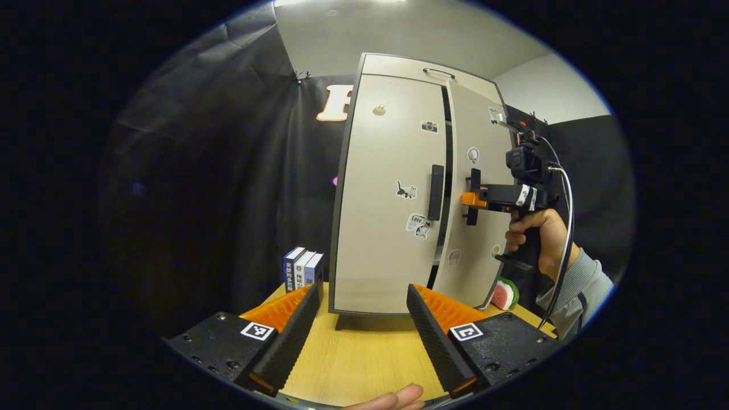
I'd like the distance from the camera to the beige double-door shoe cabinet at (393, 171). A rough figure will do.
Looks like 0.41 m.
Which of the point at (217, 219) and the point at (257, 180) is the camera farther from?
I think the point at (257, 180).
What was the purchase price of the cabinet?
The photo cannot show that.
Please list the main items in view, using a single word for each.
Cabinet, table, books, stickers, grippers, hands, curtain, cable
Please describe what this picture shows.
A fisheye view shows a pale two-door cabinet with stickers standing on a yellow wooden surface, with gripper jaws in the foreground and a person's hand holding another gripper device at one of the door handles.
